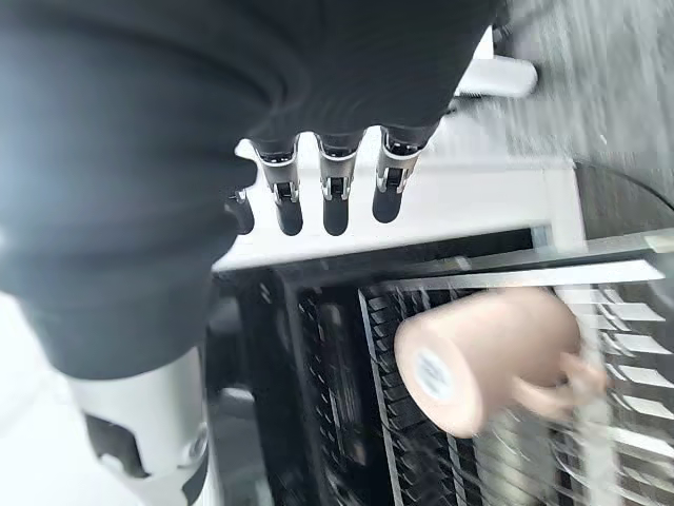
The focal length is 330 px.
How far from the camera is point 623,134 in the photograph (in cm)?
57.4

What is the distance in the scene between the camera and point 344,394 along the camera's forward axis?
1.327 ft

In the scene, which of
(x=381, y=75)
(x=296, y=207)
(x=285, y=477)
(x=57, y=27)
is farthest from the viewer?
(x=285, y=477)

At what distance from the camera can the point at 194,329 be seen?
0.068 metres

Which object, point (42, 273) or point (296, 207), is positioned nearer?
point (42, 273)

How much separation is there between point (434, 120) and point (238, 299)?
0.942ft

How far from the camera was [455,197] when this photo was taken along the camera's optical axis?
454 mm

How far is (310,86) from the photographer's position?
2.42 inches

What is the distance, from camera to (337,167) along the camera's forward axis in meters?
0.138

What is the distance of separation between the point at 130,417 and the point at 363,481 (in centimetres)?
42.5

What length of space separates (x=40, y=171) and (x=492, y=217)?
0.522 meters

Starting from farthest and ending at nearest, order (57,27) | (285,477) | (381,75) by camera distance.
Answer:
(285,477) → (381,75) → (57,27)

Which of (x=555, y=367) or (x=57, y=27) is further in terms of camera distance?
(x=555, y=367)

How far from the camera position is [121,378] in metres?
0.065

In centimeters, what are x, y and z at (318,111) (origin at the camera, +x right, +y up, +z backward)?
(0.0, 3.4, -7.1)

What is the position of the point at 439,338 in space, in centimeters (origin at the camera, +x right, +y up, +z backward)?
(7.8, -4.6, -21.7)

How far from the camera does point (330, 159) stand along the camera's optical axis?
13.5cm

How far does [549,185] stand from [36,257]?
0.627 meters

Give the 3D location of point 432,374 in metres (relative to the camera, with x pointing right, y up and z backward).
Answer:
(0.077, -0.072, -0.228)

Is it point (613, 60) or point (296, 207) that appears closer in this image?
point (296, 207)

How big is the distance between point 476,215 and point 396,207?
351 millimetres

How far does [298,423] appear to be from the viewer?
0.379 m

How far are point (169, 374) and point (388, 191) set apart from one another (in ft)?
0.407
